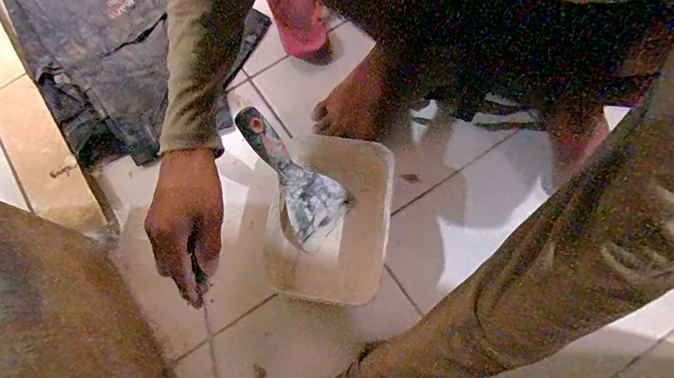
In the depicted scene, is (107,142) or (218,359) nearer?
(218,359)

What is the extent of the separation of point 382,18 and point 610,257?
41.7cm

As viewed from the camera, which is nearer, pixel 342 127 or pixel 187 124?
pixel 187 124

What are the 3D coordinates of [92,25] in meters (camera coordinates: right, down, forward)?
(-0.391, -0.262, 0.619)

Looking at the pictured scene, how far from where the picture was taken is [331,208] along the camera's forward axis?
527mm

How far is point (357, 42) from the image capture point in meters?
0.641

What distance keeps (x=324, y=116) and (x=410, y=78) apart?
13.6 cm

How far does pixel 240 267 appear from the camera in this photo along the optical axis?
519 mm

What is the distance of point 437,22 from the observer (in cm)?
58.1

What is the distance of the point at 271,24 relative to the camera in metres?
0.645

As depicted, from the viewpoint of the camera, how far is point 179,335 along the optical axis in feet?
1.600

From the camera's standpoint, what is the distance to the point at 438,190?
57.0cm

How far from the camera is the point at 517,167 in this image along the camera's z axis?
56.9 centimetres

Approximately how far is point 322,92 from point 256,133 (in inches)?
9.78

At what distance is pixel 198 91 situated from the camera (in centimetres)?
35.1

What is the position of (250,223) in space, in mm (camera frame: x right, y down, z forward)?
(-119, 47, 539)

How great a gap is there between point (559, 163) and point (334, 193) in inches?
11.86

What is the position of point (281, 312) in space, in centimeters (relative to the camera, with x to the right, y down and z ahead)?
(-7.2, 15.9, 50.5)

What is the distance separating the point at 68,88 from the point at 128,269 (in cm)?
30.1

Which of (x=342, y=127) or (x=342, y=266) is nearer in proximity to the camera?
(x=342, y=266)

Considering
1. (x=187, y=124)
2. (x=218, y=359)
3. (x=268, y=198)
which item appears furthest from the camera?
(x=268, y=198)

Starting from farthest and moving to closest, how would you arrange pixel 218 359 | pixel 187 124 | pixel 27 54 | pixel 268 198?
1. pixel 27 54
2. pixel 268 198
3. pixel 218 359
4. pixel 187 124

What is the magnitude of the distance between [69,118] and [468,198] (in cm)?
58.0
